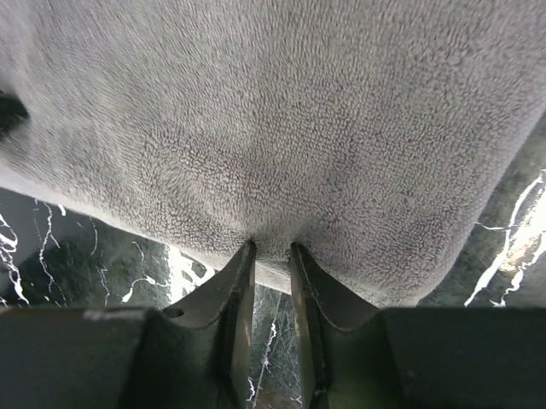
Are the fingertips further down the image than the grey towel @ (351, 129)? Yes.
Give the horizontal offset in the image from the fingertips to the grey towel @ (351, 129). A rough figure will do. 1 in to the right.
